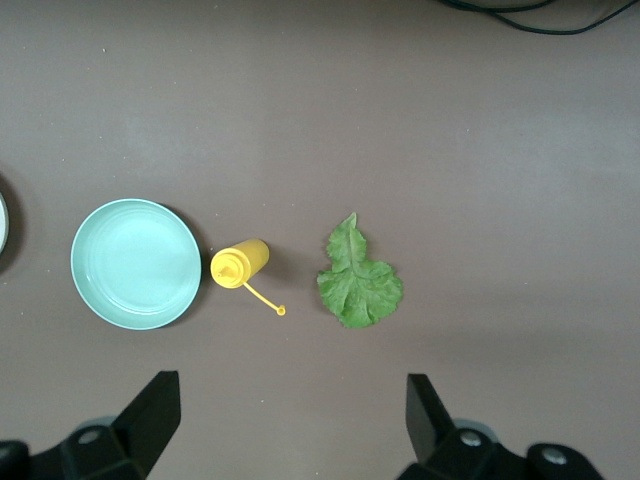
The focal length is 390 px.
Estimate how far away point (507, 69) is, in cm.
54.8
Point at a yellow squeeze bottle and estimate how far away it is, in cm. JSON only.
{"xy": [241, 265], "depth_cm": 44.2}
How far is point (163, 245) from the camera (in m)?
0.587
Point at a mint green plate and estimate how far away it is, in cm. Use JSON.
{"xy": [136, 263], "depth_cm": 59.2}
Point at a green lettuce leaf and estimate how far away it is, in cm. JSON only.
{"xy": [358, 281], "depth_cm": 57.7}
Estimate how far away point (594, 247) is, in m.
0.572
